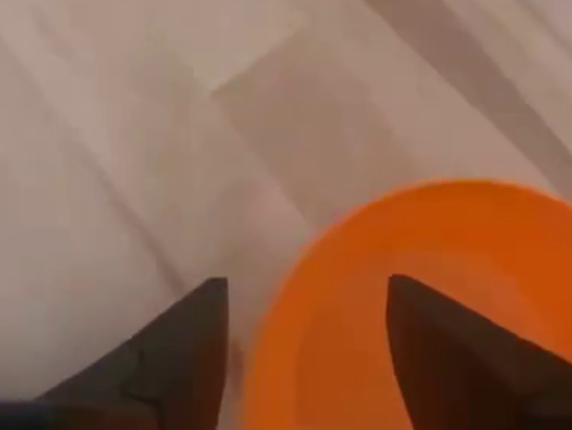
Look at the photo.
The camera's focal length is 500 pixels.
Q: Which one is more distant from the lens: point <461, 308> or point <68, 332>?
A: point <68, 332>
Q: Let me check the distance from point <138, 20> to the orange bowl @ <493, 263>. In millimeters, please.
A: 152 millimeters
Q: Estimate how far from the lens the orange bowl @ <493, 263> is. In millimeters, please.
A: 181 millimeters
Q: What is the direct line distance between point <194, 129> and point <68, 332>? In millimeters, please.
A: 82 millimeters
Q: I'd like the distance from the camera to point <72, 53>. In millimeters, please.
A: 176 millimeters
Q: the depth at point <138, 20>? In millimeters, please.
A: 180 millimeters
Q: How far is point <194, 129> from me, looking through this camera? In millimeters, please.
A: 180 millimeters
